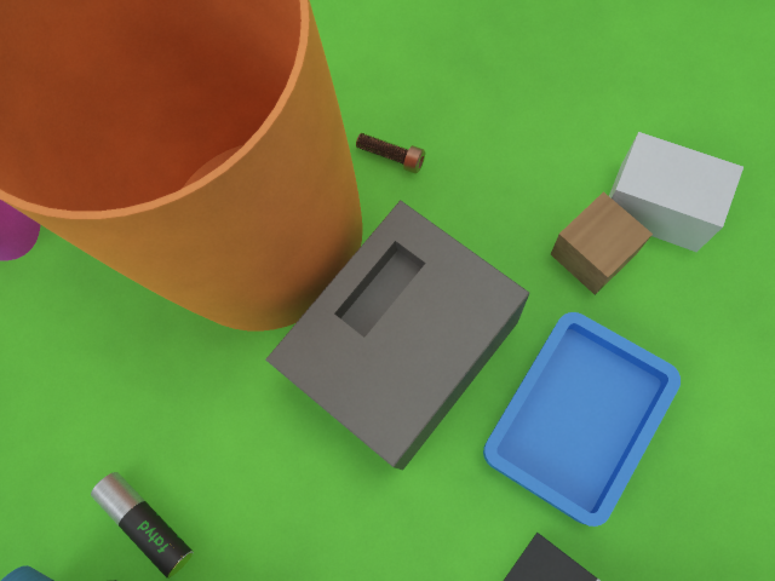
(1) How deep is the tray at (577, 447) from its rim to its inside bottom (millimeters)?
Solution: 11 mm
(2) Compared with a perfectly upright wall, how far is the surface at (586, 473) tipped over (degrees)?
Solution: 90°
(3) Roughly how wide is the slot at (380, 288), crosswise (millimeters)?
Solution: 15 mm
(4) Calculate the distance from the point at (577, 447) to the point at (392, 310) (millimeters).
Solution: 101 mm
